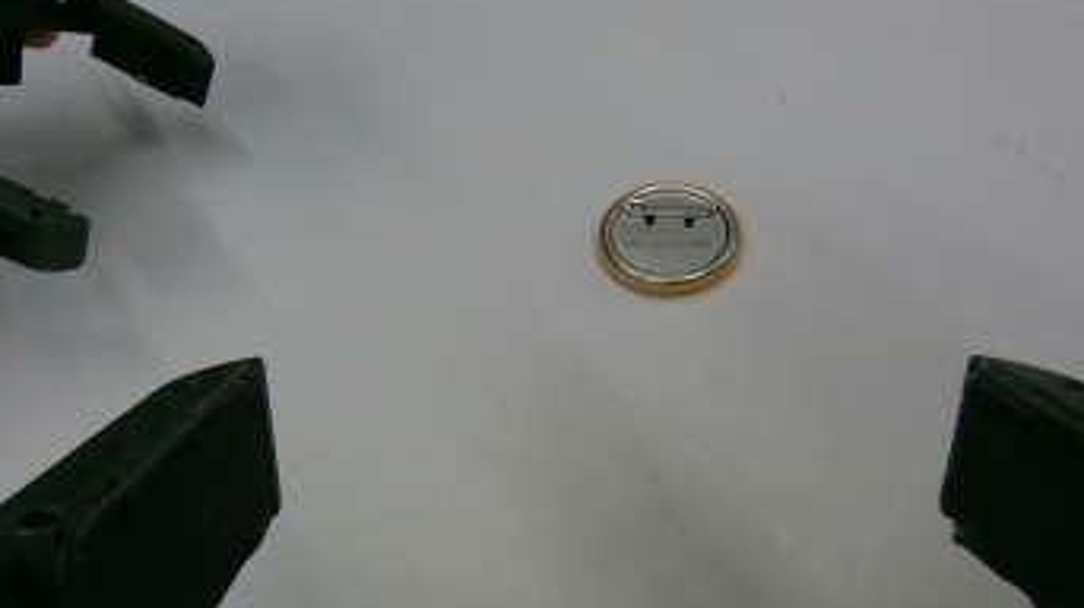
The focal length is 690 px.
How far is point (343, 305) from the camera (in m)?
0.217
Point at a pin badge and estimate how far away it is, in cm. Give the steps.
Position in the image: (670, 226)
Edge pixels: (600, 239), (740, 239)
Size in pixels = 740 - 600 = 140 px
Physical size ≈ 4.2 cm
Distance from the camera = focal length × physical size / size in pixels = 690 × 4.2 / 140 = 20.7 cm
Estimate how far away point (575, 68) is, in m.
0.271
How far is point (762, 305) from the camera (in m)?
0.197
